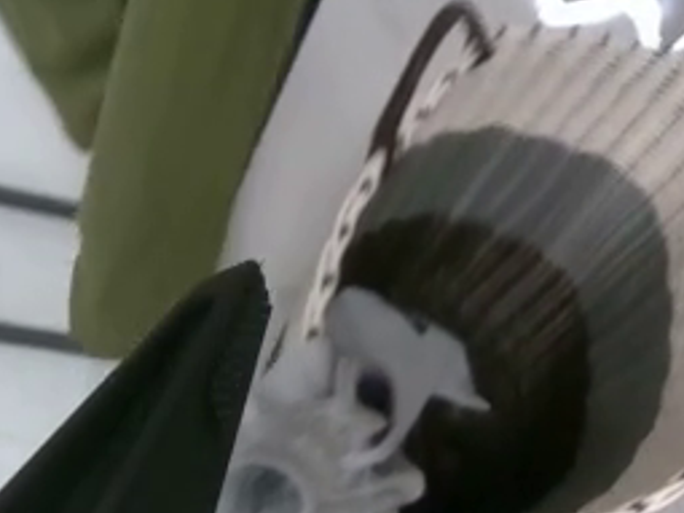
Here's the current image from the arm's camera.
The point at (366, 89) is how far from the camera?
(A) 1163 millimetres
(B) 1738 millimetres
A
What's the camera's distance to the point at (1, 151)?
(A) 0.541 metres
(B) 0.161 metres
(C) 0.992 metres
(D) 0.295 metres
C
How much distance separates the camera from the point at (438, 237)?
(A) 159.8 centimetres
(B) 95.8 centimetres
B
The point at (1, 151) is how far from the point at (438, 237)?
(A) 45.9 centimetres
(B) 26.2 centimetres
A
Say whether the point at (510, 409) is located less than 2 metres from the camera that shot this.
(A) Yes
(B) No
A
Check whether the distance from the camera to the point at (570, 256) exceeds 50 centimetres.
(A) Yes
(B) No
A
